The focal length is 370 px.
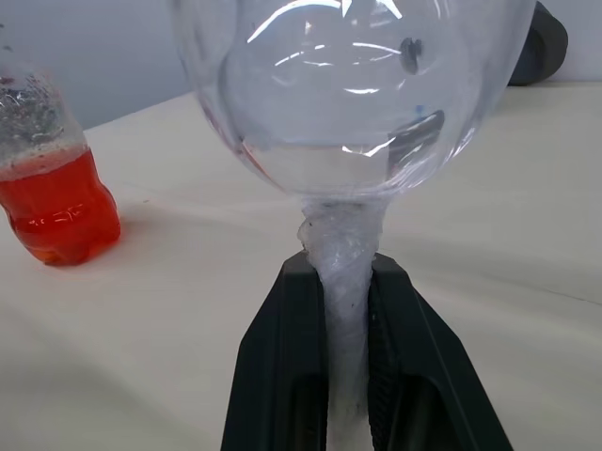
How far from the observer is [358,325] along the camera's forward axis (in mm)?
74

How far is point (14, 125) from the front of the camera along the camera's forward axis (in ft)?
0.75

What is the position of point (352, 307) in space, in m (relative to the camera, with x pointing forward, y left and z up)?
(0.074, -0.011, -0.016)

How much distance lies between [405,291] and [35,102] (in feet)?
0.88

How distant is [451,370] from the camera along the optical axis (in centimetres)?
6.1

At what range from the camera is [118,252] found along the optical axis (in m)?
0.29

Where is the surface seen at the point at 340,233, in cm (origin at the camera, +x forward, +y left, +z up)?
(7.8, -0.9, -0.2)

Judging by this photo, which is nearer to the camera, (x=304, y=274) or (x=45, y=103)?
(x=304, y=274)

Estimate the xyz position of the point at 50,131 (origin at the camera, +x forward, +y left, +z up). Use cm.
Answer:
(24.4, 16.3, 6.3)

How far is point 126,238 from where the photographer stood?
0.991 ft

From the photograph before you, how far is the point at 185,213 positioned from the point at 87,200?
0.251 ft

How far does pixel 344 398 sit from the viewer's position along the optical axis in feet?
0.24

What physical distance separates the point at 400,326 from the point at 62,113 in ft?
0.91

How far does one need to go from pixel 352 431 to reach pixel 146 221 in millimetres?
289

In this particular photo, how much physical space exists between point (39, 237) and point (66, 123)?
0.08 meters

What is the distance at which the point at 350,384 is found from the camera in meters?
0.07

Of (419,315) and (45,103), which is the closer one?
(419,315)

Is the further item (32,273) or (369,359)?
(32,273)

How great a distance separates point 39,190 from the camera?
248 mm

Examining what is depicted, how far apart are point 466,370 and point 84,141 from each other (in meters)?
0.29

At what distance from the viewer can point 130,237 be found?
0.992 ft
